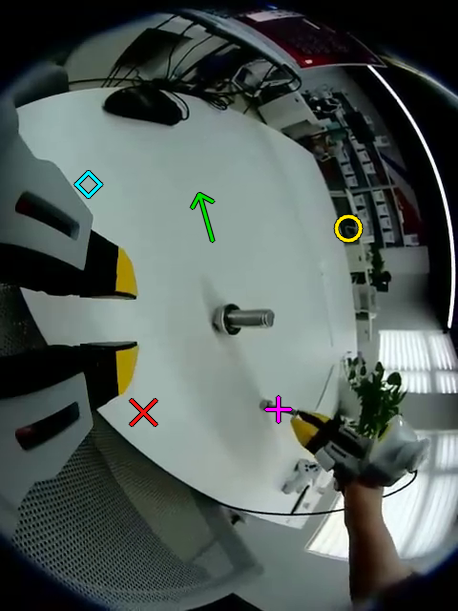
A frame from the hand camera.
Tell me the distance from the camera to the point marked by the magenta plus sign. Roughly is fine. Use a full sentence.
The camera is separated from the point marked by the magenta plus sign by 29cm.
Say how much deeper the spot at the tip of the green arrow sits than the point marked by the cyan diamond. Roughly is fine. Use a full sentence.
The front-to-back separation from the point marked by the cyan diamond back to the spot at the tip of the green arrow is 10cm.
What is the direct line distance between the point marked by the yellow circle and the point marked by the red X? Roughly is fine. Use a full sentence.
Measured in 3D, the distance from the point marked by the yellow circle to the point marked by the red X is 482cm.
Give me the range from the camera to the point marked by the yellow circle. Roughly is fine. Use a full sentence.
Measured from the camera, the point marked by the yellow circle is 353cm away.
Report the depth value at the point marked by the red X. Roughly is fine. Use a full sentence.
The distance between the camera and the point marked by the red X comes out to 17cm.
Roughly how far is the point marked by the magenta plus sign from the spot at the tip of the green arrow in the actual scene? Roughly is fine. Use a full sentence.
The distance separating the point marked by the magenta plus sign and the spot at the tip of the green arrow is roughly 33cm.
